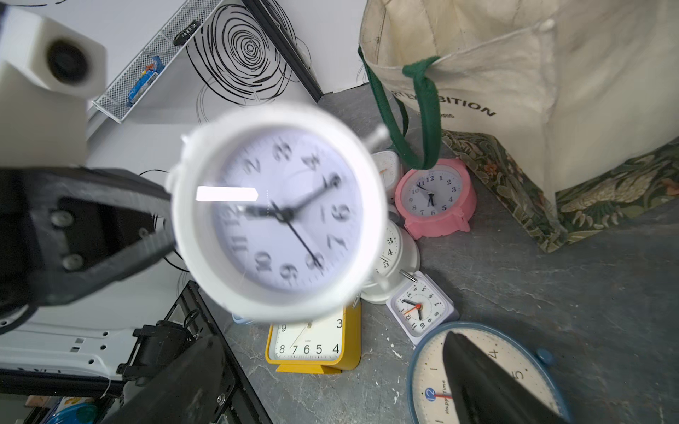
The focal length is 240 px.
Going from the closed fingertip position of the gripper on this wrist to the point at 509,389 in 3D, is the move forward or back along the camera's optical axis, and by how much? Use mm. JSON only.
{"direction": "back", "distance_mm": 29}

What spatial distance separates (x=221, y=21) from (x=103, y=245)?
2.485 ft

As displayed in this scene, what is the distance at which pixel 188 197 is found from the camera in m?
0.092

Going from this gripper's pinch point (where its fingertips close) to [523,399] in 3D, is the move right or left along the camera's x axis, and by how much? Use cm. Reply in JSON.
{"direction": "right", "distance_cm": 5.0}

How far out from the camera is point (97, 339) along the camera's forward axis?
0.359 meters

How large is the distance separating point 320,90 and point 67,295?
34.75 inches

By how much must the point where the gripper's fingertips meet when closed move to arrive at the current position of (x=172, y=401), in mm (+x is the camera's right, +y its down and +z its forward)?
(-47, 1, -26)

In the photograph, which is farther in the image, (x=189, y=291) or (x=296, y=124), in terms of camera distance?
(x=189, y=291)

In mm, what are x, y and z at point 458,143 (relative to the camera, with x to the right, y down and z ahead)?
(185, -93, 347)

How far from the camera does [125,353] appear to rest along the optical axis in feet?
1.201

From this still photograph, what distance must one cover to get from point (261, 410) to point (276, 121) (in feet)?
1.407

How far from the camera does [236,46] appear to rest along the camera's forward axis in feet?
2.289

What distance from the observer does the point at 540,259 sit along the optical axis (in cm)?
25.9

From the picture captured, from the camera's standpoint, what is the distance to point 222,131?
89mm

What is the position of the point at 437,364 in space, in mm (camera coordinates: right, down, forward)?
(107, 146, 241)

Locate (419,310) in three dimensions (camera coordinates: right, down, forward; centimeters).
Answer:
(10.3, 10.9, 28.1)

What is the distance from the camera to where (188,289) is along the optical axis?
69.4cm

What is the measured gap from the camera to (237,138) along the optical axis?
0.298 feet

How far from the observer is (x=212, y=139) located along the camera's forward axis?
89 mm

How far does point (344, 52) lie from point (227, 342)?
768 mm

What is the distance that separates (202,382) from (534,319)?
29.7cm

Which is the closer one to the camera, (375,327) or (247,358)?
(375,327)

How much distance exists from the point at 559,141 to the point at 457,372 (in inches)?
6.78

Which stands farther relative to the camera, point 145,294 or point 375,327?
point 145,294

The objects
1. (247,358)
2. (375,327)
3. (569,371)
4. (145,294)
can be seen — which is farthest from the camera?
(145,294)

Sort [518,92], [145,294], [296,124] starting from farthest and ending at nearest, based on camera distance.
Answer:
1. [145,294]
2. [518,92]
3. [296,124]

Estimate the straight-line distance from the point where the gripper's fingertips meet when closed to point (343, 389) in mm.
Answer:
272
